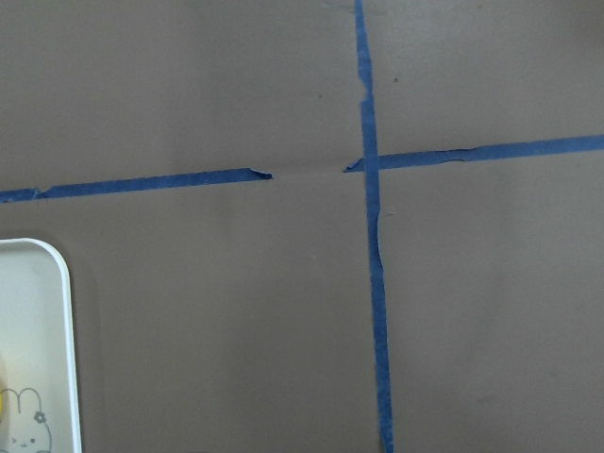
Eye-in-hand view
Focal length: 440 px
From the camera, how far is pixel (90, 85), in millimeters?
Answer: 350
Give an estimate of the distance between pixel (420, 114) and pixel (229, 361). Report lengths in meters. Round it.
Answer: 0.23
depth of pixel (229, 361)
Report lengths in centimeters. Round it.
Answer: 33
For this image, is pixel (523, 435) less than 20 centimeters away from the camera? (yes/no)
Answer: no
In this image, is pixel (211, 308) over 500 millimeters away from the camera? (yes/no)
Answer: no
